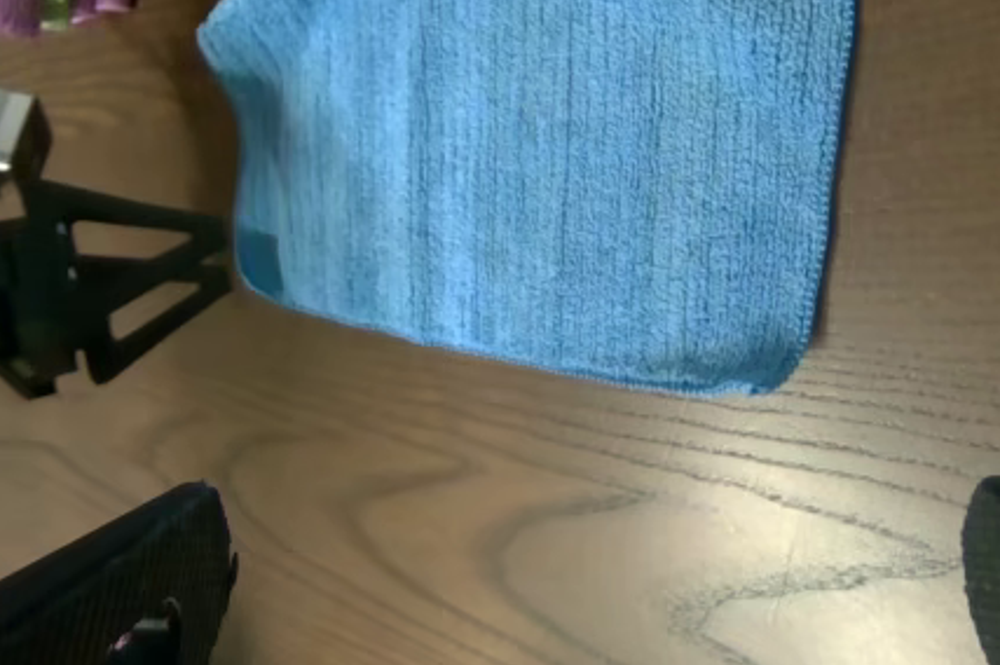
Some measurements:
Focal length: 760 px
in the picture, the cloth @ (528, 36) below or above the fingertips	Above.
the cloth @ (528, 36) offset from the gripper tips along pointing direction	225 millimetres.
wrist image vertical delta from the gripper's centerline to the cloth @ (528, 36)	28 millimetres up.
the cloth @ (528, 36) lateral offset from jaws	23 millimetres left.
